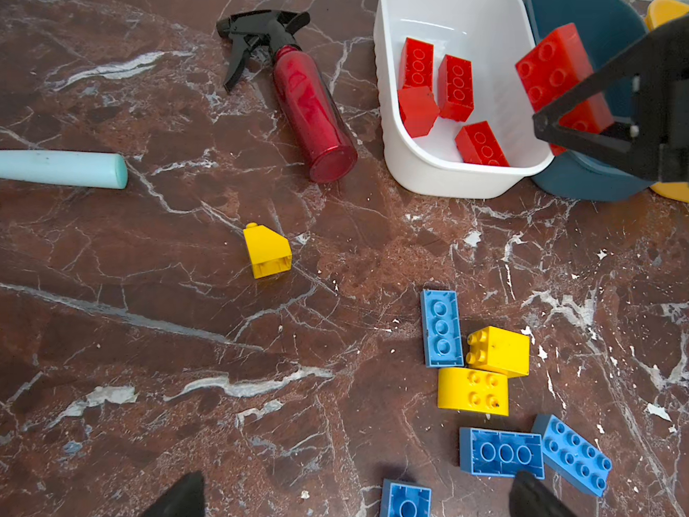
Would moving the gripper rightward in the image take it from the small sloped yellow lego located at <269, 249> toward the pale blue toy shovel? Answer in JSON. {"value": "no"}
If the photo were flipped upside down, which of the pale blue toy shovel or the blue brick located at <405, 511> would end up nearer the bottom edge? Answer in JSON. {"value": "the pale blue toy shovel"}
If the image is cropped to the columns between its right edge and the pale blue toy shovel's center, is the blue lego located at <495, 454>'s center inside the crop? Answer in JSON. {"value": "yes"}
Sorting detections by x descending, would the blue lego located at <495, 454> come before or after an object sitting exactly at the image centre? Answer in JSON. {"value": "before"}
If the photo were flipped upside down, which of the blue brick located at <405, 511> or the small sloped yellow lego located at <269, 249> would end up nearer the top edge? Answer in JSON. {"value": "the blue brick"}
